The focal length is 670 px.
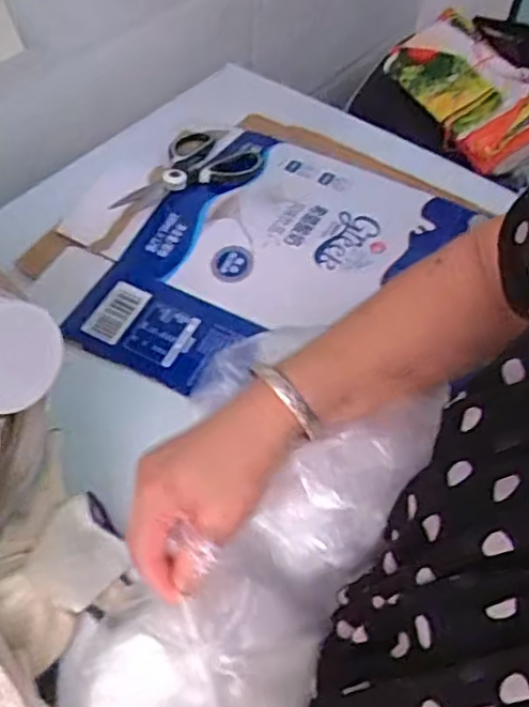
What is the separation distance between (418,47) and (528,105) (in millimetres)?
217

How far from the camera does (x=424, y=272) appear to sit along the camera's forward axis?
430 mm

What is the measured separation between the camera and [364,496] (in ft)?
1.320

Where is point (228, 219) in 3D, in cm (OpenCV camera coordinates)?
(-3.7, -13.6, 68.3)

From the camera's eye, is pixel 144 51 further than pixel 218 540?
Yes

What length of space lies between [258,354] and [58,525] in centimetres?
18.2

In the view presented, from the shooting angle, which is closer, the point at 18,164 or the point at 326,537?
the point at 326,537

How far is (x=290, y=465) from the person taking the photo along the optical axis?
412 millimetres

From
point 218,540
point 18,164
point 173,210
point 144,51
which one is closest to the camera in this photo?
point 218,540

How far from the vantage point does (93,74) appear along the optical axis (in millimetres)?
797

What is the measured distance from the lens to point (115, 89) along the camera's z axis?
0.840 m

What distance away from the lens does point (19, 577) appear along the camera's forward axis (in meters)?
0.447

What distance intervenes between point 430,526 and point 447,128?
0.904 meters

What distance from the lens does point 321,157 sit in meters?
0.790

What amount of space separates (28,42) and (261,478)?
0.554 meters

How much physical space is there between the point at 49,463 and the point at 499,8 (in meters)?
1.505

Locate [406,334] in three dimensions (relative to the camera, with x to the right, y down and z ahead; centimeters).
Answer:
(8.8, -1.2, 41.5)

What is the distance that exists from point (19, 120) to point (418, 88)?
0.656 m

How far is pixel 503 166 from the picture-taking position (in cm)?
106.4

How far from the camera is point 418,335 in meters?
0.416

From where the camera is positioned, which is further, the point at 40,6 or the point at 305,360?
the point at 40,6

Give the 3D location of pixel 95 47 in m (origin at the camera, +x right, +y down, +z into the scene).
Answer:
(-0.198, -0.359, 0.784)

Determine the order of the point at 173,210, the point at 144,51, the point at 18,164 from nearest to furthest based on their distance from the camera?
the point at 173,210
the point at 18,164
the point at 144,51
